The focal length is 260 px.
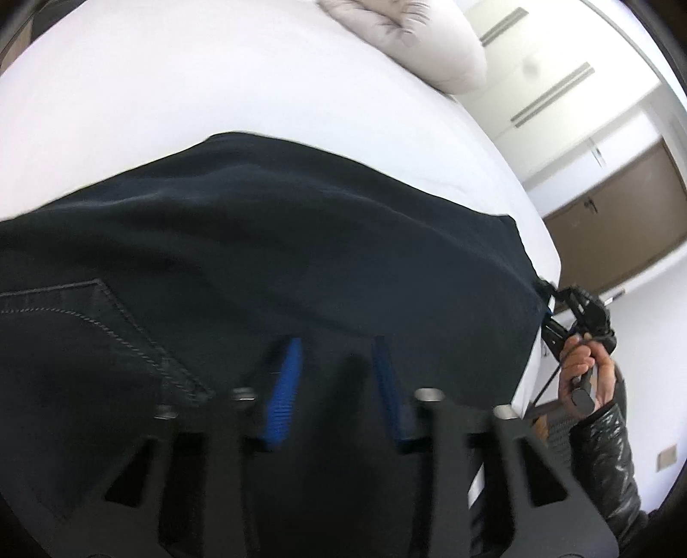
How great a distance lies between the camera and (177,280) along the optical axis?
0.109 metres

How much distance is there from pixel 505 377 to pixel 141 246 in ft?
1.008

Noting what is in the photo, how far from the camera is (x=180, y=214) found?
114 mm

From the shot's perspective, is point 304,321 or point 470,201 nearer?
point 304,321

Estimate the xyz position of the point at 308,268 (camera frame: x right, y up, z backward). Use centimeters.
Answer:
(-1.6, 0.4, -14.7)

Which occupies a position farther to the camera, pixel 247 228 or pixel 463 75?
pixel 463 75

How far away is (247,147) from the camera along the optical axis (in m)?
0.161

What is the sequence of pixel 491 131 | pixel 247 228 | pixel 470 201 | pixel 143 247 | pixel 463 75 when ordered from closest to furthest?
1. pixel 143 247
2. pixel 247 228
3. pixel 470 201
4. pixel 463 75
5. pixel 491 131

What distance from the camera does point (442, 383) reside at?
173 millimetres

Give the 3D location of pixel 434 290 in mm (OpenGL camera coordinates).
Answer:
(78, -11, -201)

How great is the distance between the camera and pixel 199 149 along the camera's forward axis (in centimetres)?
14.2

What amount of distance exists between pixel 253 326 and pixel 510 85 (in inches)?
114.50

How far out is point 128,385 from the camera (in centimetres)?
7.9

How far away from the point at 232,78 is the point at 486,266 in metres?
0.352

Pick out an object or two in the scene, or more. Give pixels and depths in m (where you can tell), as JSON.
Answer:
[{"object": "white bed", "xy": [193, 86], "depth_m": 0.179}, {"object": "brown door", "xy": [623, 223]}]

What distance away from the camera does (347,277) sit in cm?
16.0

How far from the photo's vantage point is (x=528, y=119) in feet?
5.423

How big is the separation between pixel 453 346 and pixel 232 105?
11.20 inches
